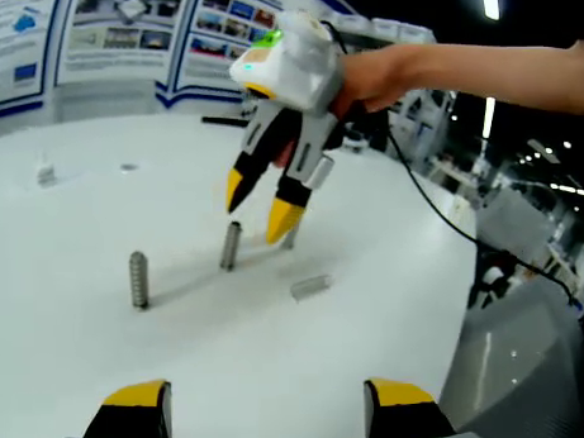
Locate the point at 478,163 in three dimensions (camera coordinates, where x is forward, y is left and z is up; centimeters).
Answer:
(422.5, -359.9, 119.3)

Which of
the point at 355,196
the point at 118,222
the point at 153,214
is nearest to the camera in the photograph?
the point at 118,222

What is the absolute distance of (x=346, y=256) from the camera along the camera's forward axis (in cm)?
38.8

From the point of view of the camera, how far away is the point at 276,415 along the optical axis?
15.7 cm

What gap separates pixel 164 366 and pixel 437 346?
0.307 m

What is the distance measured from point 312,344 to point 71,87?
1.073 m

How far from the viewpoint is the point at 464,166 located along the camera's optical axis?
4.419 m

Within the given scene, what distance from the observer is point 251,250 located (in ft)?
1.083

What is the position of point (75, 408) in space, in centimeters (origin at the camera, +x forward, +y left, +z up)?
(10.1, 14.5, -12.3)

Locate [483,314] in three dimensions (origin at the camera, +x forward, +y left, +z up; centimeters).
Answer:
(33.3, -31.4, -13.7)

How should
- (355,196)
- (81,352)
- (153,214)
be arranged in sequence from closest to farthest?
(81,352) → (153,214) → (355,196)

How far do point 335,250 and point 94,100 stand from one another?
0.979 metres

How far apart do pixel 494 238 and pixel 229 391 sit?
1.331 m

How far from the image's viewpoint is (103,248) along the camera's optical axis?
24.5cm

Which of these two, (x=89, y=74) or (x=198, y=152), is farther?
(x=89, y=74)

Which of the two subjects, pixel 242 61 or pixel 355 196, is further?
pixel 355 196

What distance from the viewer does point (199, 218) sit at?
0.356m

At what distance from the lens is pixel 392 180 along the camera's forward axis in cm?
102.5

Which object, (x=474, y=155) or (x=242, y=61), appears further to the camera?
(x=474, y=155)

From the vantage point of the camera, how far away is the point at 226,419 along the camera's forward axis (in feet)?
0.469

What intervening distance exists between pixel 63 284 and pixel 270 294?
21.6cm

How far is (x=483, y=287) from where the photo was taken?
82.2 cm

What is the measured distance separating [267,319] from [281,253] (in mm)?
114
